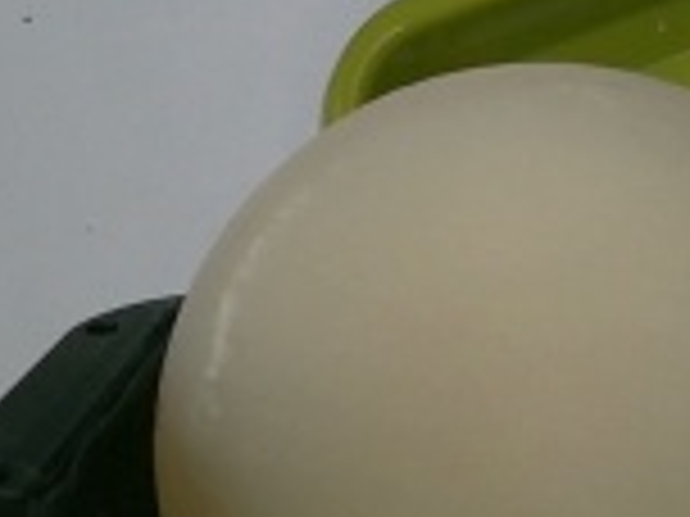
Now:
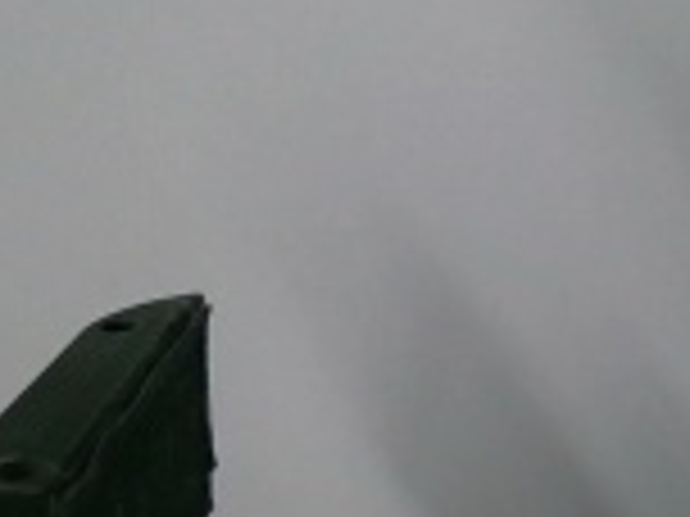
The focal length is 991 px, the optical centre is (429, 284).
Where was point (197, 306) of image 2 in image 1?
on the gripper
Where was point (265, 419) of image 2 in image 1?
out of view
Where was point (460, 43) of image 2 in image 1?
out of view
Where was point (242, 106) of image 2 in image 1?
out of view
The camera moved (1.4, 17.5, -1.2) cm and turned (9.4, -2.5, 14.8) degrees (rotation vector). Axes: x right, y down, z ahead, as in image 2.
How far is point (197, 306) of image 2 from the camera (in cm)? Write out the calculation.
Match in image 1: it moves with the camera, so can't triangulate
Estimated depth ≈ 9.4 cm
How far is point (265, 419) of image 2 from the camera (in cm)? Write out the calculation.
Match in image 1: out of view, so can't triangulate
Estimated depth ≈ 14.9 cm
